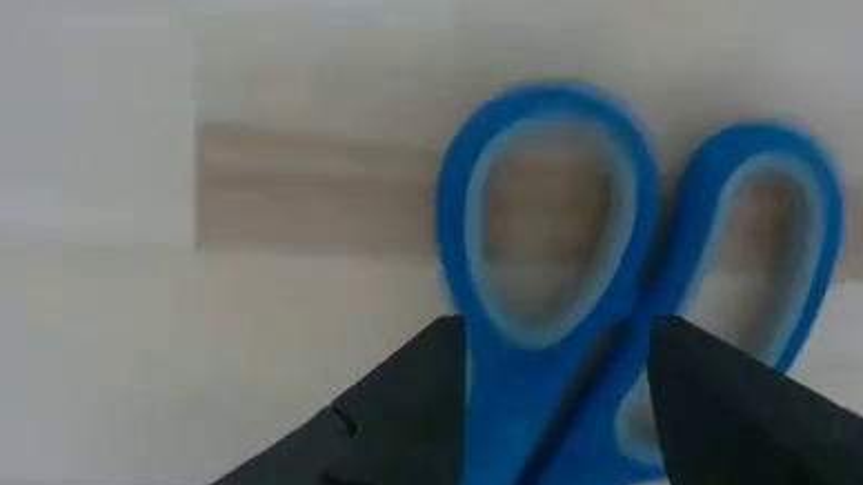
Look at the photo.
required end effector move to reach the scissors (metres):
left by 0.00; down by 0.04; forward by 0.02
